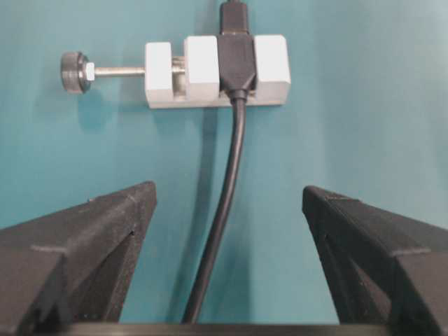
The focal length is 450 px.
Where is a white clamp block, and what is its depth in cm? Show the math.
Position in the image: (157, 55)
Edges: (156, 43), (160, 102)
Apparent span = √((160 - 156)² + (102 - 43)²) = 59 px
Real span ≈ 2.8 cm
Distance from the camera = focal length × real span / apparent span = 450 × 2.8 / 59 = 21.4 cm
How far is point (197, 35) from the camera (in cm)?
23.9
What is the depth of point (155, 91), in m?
0.21
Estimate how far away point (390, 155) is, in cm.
21.7
